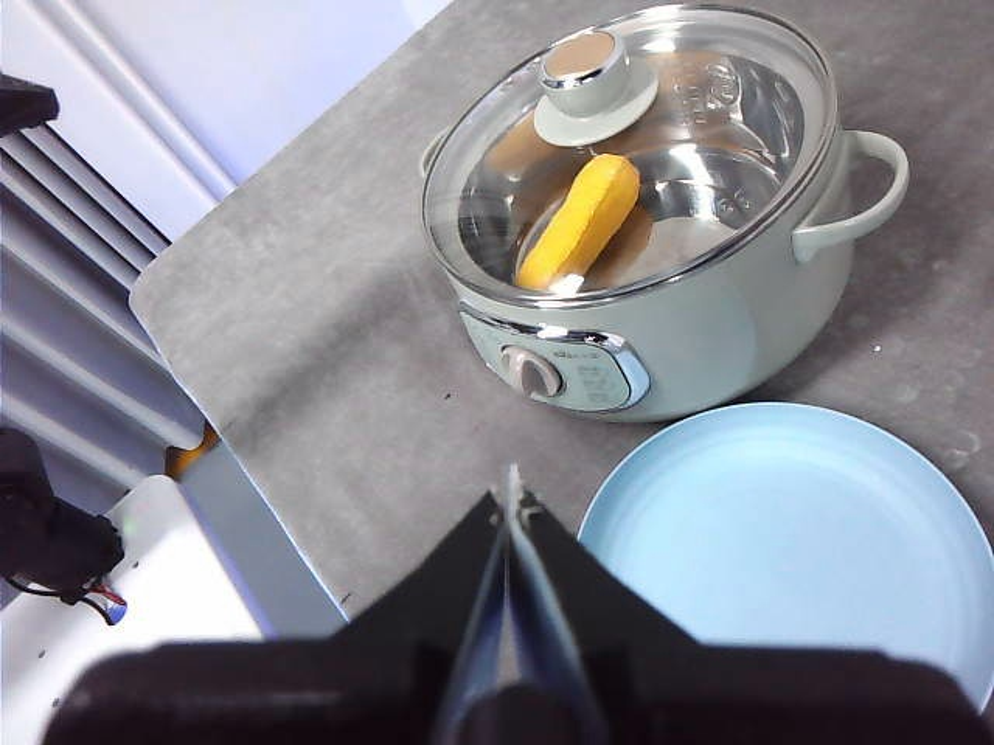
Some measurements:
Of the plate at 771,523 and the lid at 712,97, the fingertips are closer to the plate.
The planar move that aligns the end effector with the yellow corn at 601,197 is 6.2 cm to the right and 1.2 cm up.
Measured along the approach axis, the fingertips are short of the yellow corn at 601,197 by 35.5 cm.
